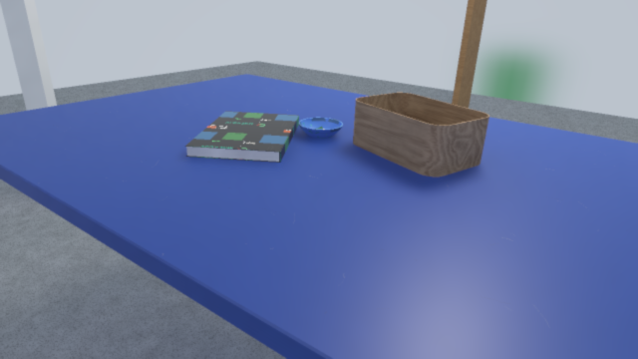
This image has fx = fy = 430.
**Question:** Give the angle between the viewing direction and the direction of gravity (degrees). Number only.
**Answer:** 67

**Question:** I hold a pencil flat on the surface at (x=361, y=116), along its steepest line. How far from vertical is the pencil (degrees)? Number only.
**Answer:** 0

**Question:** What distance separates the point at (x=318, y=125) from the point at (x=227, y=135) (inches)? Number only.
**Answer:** 8

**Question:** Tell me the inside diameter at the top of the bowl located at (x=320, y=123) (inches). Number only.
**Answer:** 3

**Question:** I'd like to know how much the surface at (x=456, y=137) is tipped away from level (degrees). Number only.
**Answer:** 90

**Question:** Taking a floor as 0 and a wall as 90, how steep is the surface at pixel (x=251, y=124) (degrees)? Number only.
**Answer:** 0

